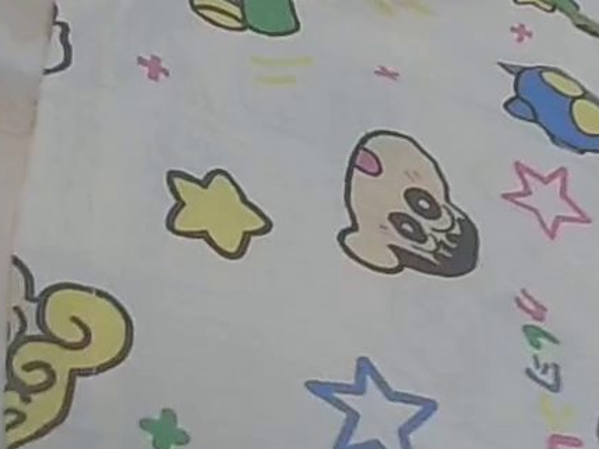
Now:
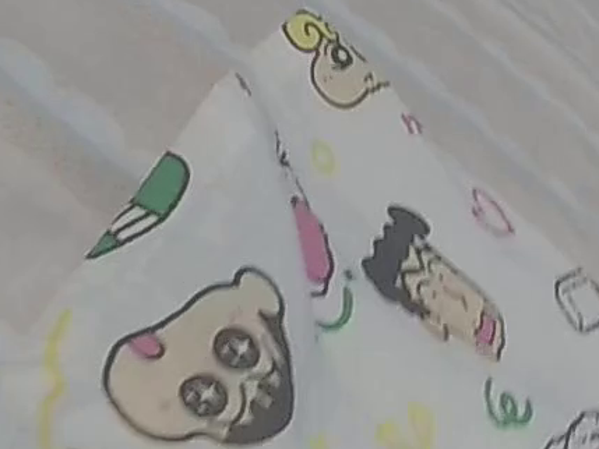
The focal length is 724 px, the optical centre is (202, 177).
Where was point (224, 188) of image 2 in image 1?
out of view
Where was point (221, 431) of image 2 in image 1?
out of view
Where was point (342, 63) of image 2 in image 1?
out of view
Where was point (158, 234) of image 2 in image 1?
out of view
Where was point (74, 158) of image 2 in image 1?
out of view
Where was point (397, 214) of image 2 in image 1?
out of view
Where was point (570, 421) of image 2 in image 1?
out of view
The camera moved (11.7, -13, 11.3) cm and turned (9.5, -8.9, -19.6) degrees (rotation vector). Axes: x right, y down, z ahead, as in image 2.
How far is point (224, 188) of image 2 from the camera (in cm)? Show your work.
Same point in image 1: out of view, so can't triangulate
Depth ≈ 19.7 cm
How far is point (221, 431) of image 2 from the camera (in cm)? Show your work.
Same point in image 1: out of view, so can't triangulate
Depth ≈ 15.7 cm
